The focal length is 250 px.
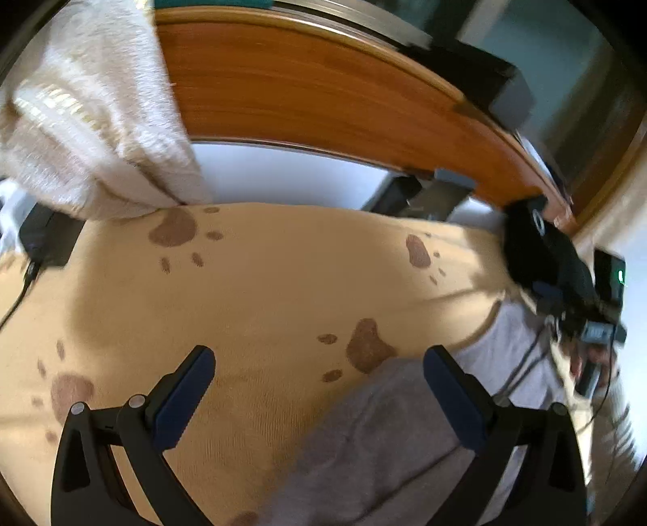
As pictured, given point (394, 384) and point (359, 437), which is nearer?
point (359, 437)

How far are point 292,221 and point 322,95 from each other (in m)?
0.108

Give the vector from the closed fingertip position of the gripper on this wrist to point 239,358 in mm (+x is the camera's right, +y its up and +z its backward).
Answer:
(-47, -15, -7)

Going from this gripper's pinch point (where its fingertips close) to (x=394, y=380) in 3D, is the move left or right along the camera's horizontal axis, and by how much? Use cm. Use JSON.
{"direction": "right", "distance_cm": 5.1}

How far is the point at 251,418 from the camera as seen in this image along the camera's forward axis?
0.396 feet

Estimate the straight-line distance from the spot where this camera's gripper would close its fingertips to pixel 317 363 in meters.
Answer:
0.031

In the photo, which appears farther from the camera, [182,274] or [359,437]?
[182,274]

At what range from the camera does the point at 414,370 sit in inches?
6.35

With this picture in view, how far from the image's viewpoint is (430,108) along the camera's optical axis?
164mm

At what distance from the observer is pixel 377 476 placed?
10.8 cm

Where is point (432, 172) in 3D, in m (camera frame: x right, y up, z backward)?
(0.125, 0.114, -0.236)

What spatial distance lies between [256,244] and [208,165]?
8.7 cm

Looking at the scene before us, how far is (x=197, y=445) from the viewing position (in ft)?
0.333

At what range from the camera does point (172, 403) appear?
0.215 feet

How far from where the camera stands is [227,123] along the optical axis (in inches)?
6.09

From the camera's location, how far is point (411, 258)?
0.776ft

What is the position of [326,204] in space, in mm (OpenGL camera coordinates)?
(9, 78, -263)

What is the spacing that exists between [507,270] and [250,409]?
0.410 m

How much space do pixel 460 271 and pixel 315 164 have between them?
0.203 meters

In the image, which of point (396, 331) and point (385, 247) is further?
point (385, 247)

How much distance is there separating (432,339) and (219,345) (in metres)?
0.167

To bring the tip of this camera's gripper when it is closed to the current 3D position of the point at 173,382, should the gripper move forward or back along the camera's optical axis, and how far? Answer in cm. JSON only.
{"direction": "back", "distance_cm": 5.8}

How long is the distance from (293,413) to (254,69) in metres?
0.222

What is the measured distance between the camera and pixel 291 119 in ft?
0.542

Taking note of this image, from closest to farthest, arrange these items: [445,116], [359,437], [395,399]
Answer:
[359,437]
[395,399]
[445,116]

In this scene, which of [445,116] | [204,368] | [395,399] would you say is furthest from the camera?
[445,116]

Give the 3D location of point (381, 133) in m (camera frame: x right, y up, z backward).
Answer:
(0.055, 0.125, -0.188)
